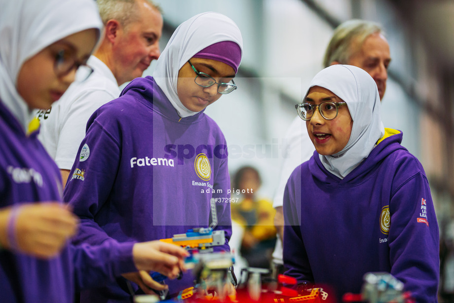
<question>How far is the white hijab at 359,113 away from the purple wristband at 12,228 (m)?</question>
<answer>Roughly 1.06 m.</answer>
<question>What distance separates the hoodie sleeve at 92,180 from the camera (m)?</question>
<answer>Roughly 1.74 m from the viewpoint.</answer>
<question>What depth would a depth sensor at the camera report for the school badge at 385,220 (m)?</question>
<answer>Around 1.87 m.</answer>
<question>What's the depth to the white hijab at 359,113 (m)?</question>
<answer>Depth: 1.99 m.</answer>
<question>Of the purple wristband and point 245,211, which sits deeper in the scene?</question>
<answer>It would be point 245,211.</answer>
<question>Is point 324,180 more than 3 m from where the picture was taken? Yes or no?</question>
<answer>no</answer>
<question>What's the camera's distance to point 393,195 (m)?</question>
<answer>Maybe 1.86 m.</answer>
